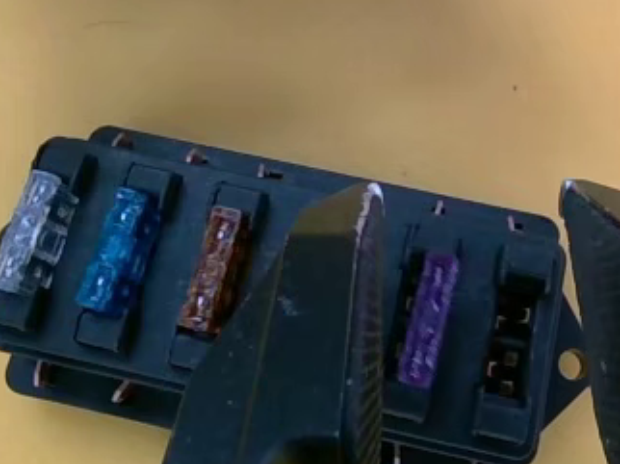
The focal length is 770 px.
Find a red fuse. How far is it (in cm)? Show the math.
Position in the image: (210, 289)
Edge pixels: (200, 332), (236, 210)
Apparent size = sqrt((236 - 200)^2 + (332 - 210)^2) = 127 px
Actual size: about 2.0 cm
Depth = focal length * actual size / apparent size = 770 * 2.0 / 127 = 12.1 cm
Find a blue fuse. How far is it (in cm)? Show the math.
Position in the image: (112, 276)
Edge pixels: (99, 312), (145, 193)
Apparent size = sqrt((145 - 99)^2 + (312 - 193)^2) = 128 px
Actual size: about 2.0 cm
Depth = focal length * actual size / apparent size = 770 * 2.0 / 128 = 12.0 cm
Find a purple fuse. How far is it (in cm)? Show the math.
Position in the image: (434, 299)
Edge pixels: (412, 386), (443, 255)
Apparent size = sqrt((443 - 412)^2 + (386 - 255)^2) = 135 px
Actual size: about 2.1 cm
Depth = focal length * actual size / apparent size = 770 * 2.1 / 135 = 12.0 cm
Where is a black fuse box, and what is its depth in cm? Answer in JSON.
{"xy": [459, 436], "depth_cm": 11.9}
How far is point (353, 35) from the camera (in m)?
0.164
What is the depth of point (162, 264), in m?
0.128
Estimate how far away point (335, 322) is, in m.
0.068
